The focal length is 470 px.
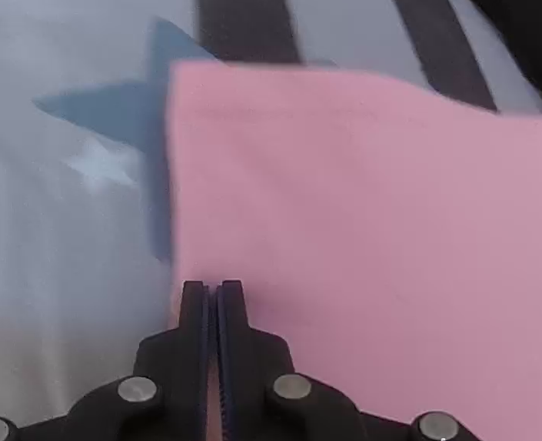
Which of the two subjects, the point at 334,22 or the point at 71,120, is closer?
the point at 71,120

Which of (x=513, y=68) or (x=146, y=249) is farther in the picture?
(x=513, y=68)

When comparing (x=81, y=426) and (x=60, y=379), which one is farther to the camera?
(x=60, y=379)

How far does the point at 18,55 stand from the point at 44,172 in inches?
2.09

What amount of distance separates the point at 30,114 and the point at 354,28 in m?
0.143

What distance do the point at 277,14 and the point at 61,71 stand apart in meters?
0.096

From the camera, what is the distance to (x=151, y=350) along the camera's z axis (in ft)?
0.298

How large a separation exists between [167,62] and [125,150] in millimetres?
41

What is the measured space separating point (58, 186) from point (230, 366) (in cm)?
8.2

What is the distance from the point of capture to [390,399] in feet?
0.441

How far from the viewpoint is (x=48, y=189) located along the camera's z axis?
132 millimetres

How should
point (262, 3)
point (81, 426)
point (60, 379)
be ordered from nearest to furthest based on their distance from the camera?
point (81, 426), point (60, 379), point (262, 3)

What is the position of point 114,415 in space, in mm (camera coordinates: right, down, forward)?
(-24, 32, 69)

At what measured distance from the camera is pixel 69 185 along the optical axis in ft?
0.443

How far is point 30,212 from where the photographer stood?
0.418 ft

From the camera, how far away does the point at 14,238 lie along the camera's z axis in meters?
0.123

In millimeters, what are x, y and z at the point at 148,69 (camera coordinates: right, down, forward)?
(-44, -54, 160)

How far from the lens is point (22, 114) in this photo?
0.139 metres

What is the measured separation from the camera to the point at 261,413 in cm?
7.8

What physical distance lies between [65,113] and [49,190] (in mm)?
29

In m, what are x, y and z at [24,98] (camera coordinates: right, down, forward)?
(-0.084, -0.041, 0.141)

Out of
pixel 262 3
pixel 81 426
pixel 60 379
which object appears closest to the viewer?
pixel 81 426

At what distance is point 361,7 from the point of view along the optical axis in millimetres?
210
